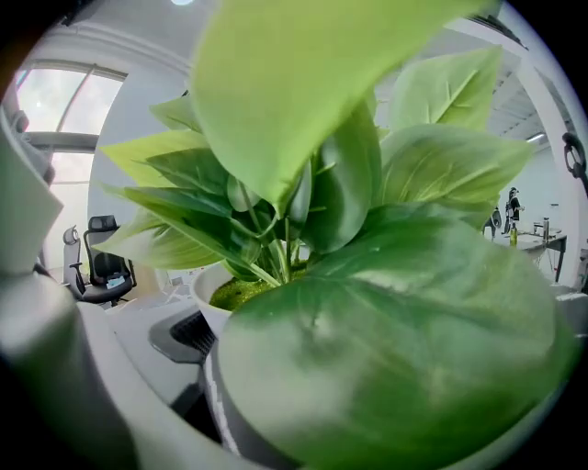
> What distance separates the spot at (177, 274) from the camera?
1.99 m
